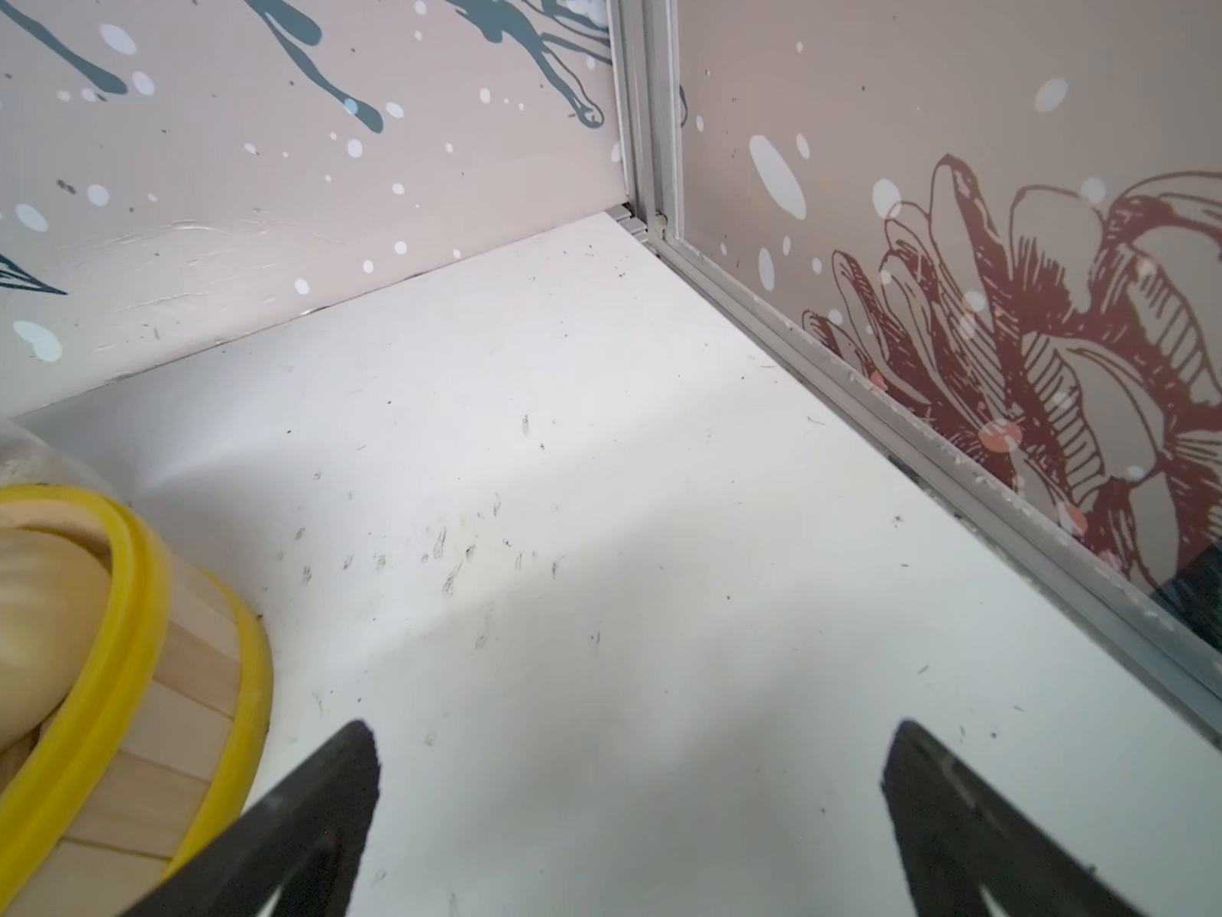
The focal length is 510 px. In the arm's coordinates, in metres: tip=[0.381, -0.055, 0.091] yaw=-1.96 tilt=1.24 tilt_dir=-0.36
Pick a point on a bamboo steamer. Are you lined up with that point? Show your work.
Bamboo steamer: pixel (56, 832)
Spot straight below the gripper: (651, 841)
Offset right in the image ≈ -0.138 m
Offset up in the image ≈ -0.007 m
Image right, in the arm's axes = (cos(yaw), sin(yaw)) = (cos(-1.96), sin(-1.96)) = (-0.379, -0.925)
Image up, in the arm's axes = (-sin(yaw), cos(yaw)) = (0.925, -0.379)
Move = offset right × image right + offset up × image up = -0.138 × (-0.379, -0.925) + (-0.007) × (0.925, -0.379) = (0.046, 0.130) m
Goal = tip + move = (0.381, -0.055) + (0.046, 0.130) = (0.427, 0.075) m
Distance to move = √(0.046² + 0.130²) = 0.138 m
Lined up (within 0.02 m)? 0.138 ≥ 0.02, so no
